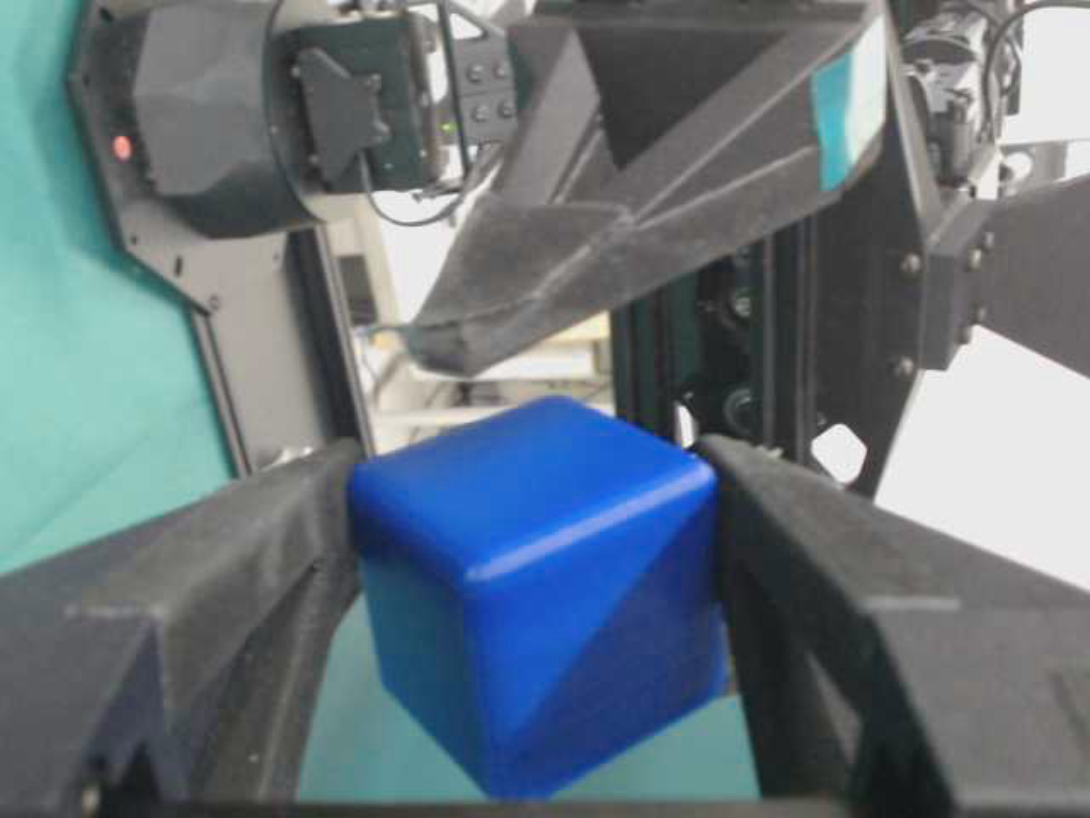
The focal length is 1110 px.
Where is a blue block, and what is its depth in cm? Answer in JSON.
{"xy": [535, 541], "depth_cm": 13.4}
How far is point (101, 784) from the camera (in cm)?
8.6
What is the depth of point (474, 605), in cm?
13.0
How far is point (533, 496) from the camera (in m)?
0.143
